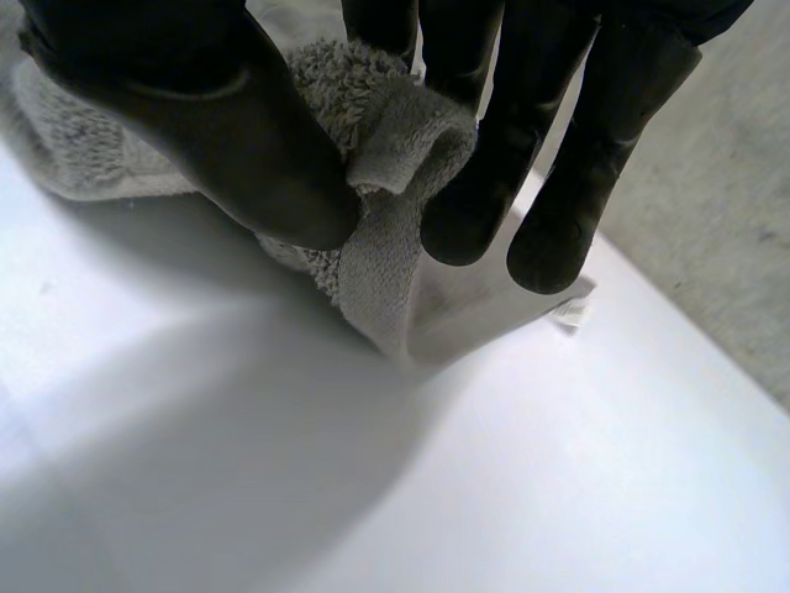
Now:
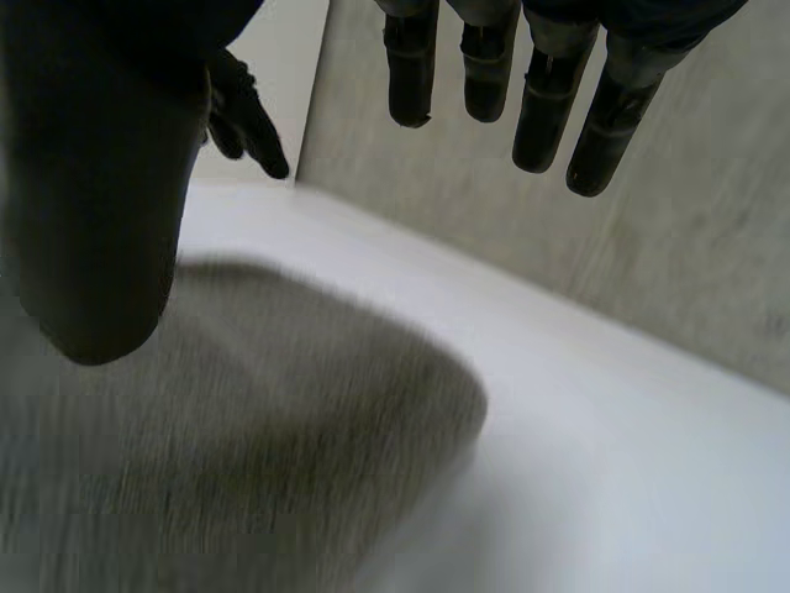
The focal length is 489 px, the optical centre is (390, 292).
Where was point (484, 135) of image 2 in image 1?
out of view
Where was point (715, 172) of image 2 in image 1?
out of view
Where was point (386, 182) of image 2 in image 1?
out of view
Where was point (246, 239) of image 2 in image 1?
out of view
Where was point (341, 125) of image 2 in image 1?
out of view
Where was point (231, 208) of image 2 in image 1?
out of view
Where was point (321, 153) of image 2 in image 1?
out of view
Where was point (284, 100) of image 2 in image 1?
out of view
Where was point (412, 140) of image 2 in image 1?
out of view
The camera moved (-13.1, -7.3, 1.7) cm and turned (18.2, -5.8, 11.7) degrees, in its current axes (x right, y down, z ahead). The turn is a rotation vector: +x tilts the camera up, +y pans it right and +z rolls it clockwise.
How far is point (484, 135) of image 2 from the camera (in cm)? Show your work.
In image 1: out of view, so can't triangulate
Estimated depth ≈ 70.7 cm
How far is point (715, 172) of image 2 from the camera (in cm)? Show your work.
In image 1: out of view, so can't triangulate
Estimated depth ≈ 54.5 cm
